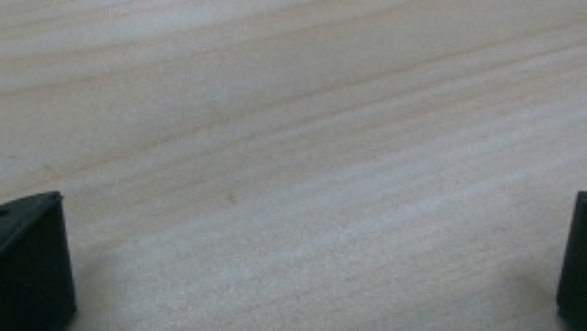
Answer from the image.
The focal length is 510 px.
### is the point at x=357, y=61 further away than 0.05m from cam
Yes.

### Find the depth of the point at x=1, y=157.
Roughly 0.102m.

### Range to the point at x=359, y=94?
Roughly 0.114m.

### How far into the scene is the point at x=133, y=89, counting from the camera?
Roughly 0.112m.

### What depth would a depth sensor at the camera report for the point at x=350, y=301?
Roughly 0.092m.

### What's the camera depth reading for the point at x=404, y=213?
Roughly 0.102m.

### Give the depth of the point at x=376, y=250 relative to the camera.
Roughly 0.098m.

